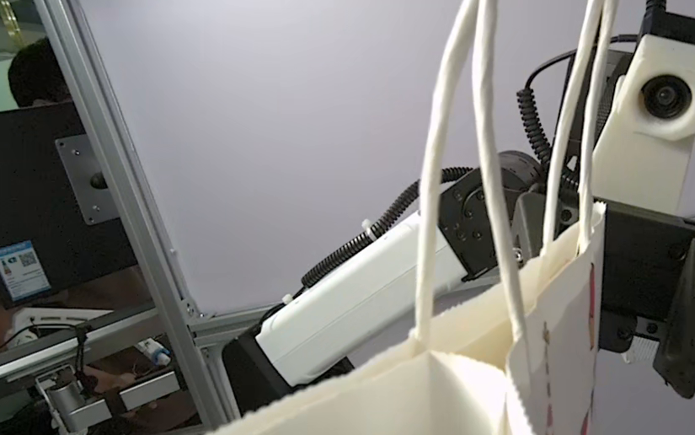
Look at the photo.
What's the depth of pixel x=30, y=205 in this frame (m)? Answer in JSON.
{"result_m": 0.912}
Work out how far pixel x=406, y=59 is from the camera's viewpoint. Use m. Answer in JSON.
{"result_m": 0.741}
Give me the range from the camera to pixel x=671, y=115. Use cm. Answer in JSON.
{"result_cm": 19.7}
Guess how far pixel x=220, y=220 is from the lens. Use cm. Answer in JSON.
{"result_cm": 82.8}
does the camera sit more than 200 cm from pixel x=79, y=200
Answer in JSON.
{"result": false}
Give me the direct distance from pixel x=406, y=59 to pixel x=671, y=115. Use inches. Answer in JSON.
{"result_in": 22.2}
